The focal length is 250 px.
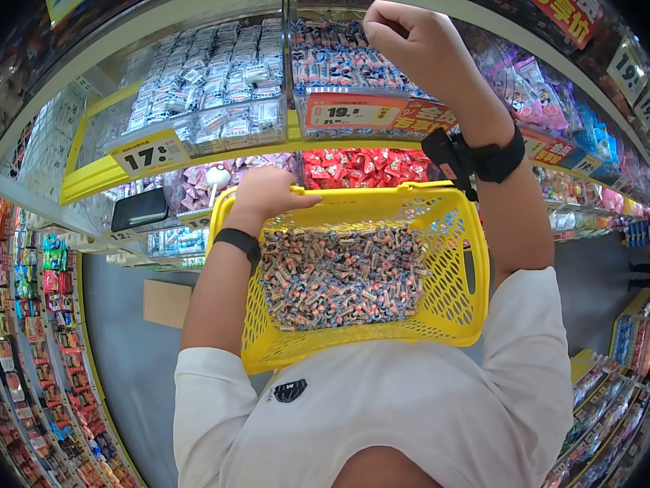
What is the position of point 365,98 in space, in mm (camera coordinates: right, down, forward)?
(39, -140, 209)

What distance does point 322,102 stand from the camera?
21.0 cm

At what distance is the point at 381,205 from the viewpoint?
1.487 ft

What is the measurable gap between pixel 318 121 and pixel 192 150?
164 mm

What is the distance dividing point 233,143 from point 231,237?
12.6 cm

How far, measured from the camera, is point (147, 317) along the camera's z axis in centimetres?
123.7

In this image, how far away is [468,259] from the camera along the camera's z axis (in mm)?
442

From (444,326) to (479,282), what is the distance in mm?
130

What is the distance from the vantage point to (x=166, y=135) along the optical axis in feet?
0.674

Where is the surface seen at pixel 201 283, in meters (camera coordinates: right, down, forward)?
(-0.156, 0.049, 0.283)

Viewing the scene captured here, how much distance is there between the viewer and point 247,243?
33.0 centimetres

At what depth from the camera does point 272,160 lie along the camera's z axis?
446 millimetres

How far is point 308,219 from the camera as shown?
0.489 meters

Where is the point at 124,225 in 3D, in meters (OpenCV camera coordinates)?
(-0.530, -0.055, 0.502)

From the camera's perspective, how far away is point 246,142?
279 millimetres
